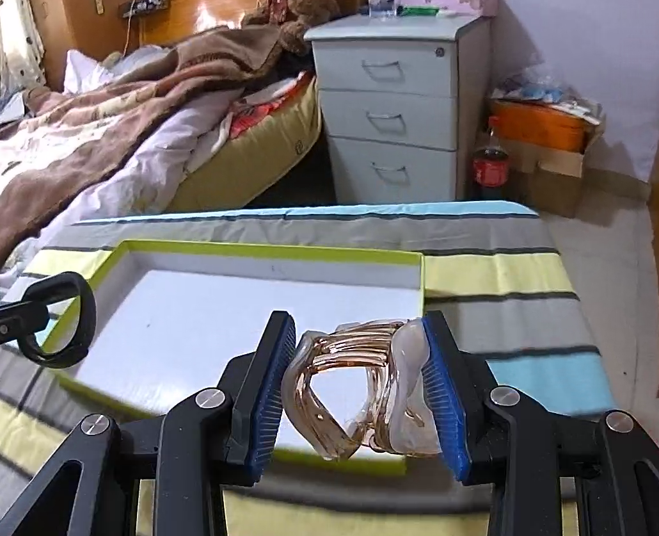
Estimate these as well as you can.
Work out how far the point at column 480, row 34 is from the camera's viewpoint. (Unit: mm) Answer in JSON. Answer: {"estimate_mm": 897}
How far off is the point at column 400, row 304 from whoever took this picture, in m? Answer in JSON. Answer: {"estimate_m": 0.282}
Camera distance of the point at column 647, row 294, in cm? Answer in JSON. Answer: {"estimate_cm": 78.7}
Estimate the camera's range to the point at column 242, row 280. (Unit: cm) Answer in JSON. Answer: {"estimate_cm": 32.5}
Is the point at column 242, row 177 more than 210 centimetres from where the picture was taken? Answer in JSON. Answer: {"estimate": false}
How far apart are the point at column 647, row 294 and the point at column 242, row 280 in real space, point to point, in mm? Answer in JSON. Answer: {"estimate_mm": 1015}
